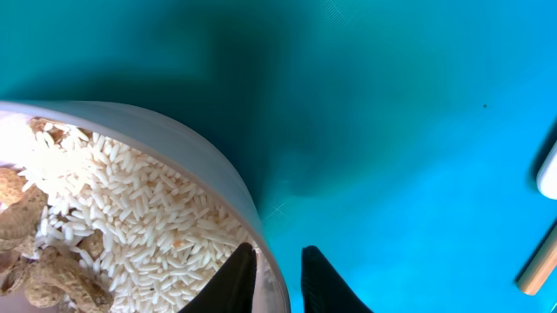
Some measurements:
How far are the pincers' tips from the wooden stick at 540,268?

13.6 centimeters away.

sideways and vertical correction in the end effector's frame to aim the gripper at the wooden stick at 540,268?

Move the gripper 12.8 centimeters right and 3.6 centimeters down.

